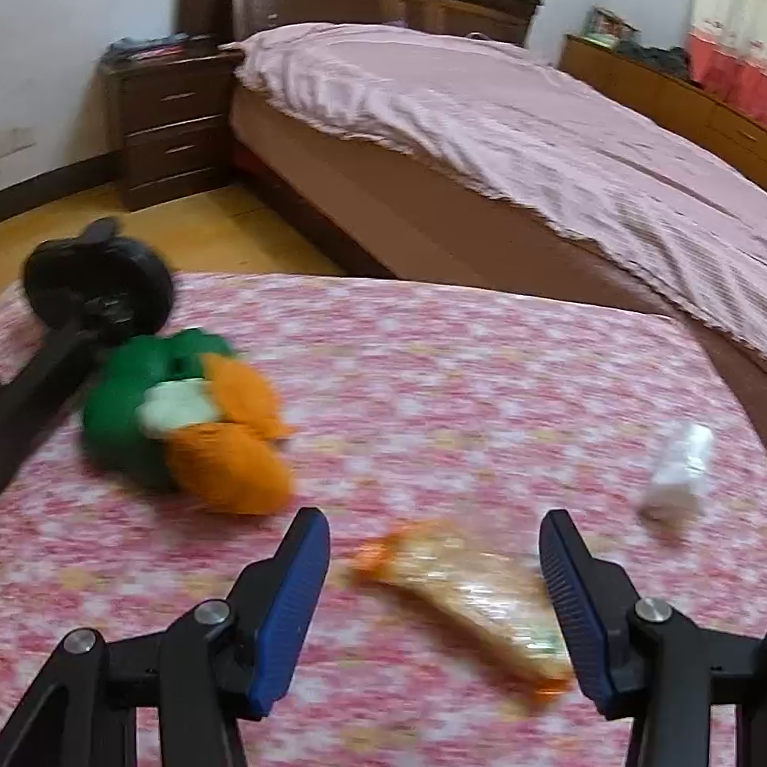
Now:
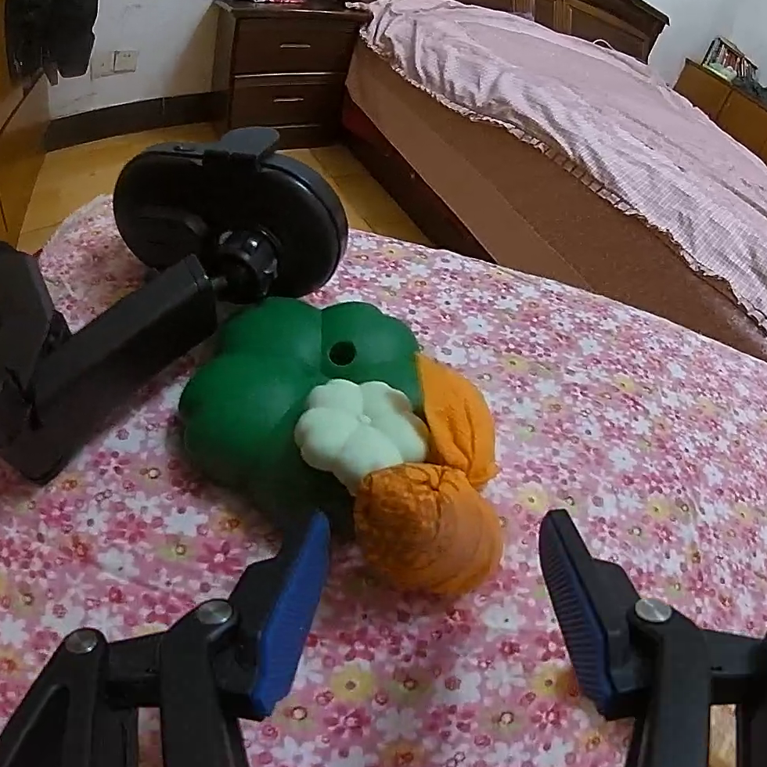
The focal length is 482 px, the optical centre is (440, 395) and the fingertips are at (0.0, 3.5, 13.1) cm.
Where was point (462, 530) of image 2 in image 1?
[237, 461]
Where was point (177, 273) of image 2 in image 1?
[64, 333]
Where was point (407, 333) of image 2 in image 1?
[223, 343]
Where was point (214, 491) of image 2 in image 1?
[110, 473]
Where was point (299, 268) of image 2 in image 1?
[149, 314]
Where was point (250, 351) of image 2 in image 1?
[118, 375]
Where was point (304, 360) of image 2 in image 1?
[151, 374]
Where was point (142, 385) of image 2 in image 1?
[55, 413]
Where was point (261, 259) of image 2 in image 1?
[121, 312]
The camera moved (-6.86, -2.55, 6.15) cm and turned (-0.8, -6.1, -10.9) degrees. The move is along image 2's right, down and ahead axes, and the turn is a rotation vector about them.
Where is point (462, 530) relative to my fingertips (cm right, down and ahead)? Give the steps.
Match in image 1: (237, 461)
Lens distortion: too large to triangulate
Depth ≈ 12.0 cm
Right of the camera = (x - centre x) * depth / focal length = (462 - 440) * 12.0 / 482 = 0.5 cm
Down from the camera = (y - centre y) * depth / focal length = (530 - 395) * 12.0 / 482 = 3.4 cm
From the fingertips = (right, down, depth) - fingertips = (0.5, 3.4, 12.0) - (0.0, 3.5, 13.1) = (0.5, -0.1, -1.1) cm
Is that point where the fingertips would close? yes
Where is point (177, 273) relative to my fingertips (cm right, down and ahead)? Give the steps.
Match in image 1: (64, 333)
Lens distortion: too large to triangulate
Depth ≈ 13.9 cm
Right of the camera ≈ -8.7 cm
Down from the camera ≈ -4.0 cm
From the fingertips = (right, down, depth) - fingertips = (-8.7, -4.0, 13.9) - (0.0, 3.5, 13.1) = (-8.7, -7.5, 0.8) cm
Is that point where the fingertips would close? no
